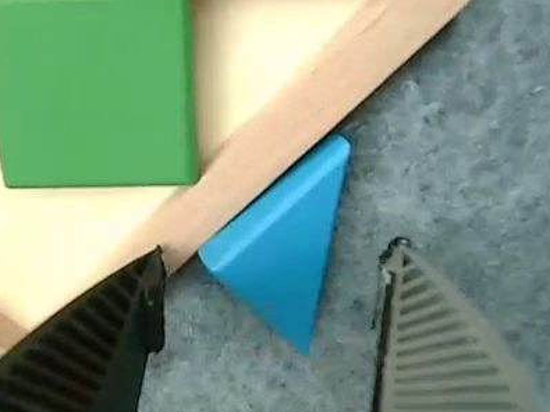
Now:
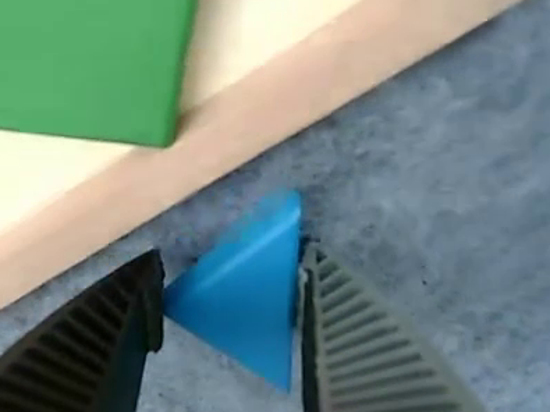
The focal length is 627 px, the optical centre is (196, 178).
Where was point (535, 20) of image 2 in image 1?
[489, 21]
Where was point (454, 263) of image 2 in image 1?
[457, 275]
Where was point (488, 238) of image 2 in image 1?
[487, 247]
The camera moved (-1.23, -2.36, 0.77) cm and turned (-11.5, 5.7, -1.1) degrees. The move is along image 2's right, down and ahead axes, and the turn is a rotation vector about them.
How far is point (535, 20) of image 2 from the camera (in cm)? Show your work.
In image 1: (489, 21)
Lens distortion: small
Without the rotation = (489, 21) rotated by (11.5, -5.7, 1.1) degrees = (438, -106)
Parallax in y = -106 - 20 = -126 px
Pixels from centre = -106 - 178 = -284 px
Depth = (focal length · move down - pixels from centre · move ahead) / parallax = (627 · (-2.36) - (-284) · 0.77) / (-126) = (-1479.72 - (-218.68)) / (-126) = -1261.04 / (-126) = 10.0 cm
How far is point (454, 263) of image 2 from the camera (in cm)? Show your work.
In image 1: (457, 275)
Lens distortion: small
Without the rotation = (457, 275) rotated by (11.5, -5.7, 1.1) degrees = (383, 151)
Parallax in y = 151 - 263 = -112 px
Pixels from centre = 151 - 178 = -27 px
Depth = (focal length · move down - pixels from centre · move ahead) / parallax = (627 · (-2.36) - (-27) · 0.77) / (-112) = (-1479.72 - (-20.79)) / (-112) = -1458.93 / (-112) = 13.0 cm
